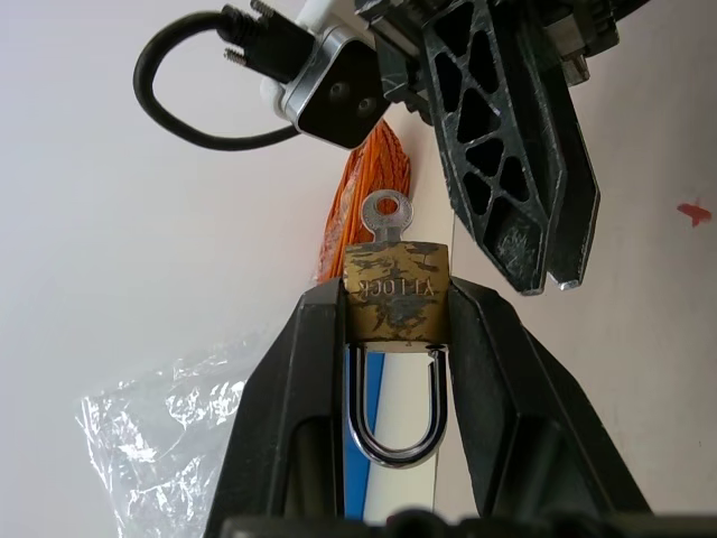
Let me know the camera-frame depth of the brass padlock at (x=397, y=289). 9.5 cm
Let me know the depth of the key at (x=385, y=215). 10.5 cm
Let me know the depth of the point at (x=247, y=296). 68.8 cm
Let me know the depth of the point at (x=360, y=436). 9.6 cm
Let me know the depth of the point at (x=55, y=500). 53.1 cm
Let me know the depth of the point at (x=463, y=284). 9.2 cm
